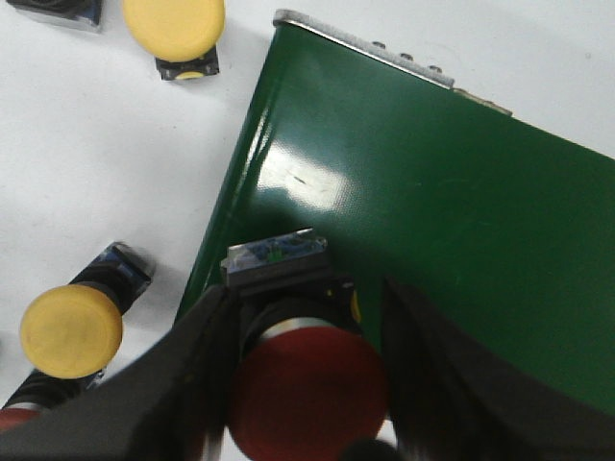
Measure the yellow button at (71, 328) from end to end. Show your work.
Real size ≈ 3.7 cm
Opposite edges: (71, 284), (71, 377)
Apparent size = 377 − 284 = 93 px
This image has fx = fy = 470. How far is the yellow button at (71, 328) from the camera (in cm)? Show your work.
Depth = focal length × real size / apparent size = 470 × 3.7 / 93 = 18.7 cm
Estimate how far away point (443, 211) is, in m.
0.213
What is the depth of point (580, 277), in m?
0.230
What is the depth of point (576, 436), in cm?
6.0
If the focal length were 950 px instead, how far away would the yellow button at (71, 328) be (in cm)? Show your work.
Depth = focal length × real size / apparent size = 950 × 3.7 / 93 = 37.8 cm
